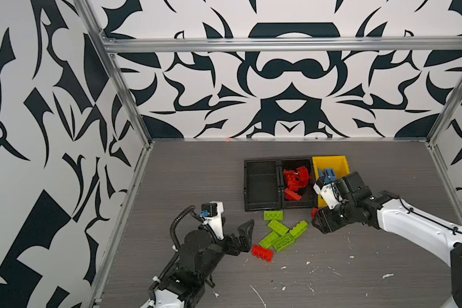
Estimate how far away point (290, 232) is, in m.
0.949
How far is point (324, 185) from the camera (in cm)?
82.8
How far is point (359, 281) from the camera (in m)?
0.879
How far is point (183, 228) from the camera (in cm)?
58.5
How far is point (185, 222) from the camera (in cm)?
59.0
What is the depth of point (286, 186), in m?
1.065
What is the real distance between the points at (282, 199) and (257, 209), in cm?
9.3
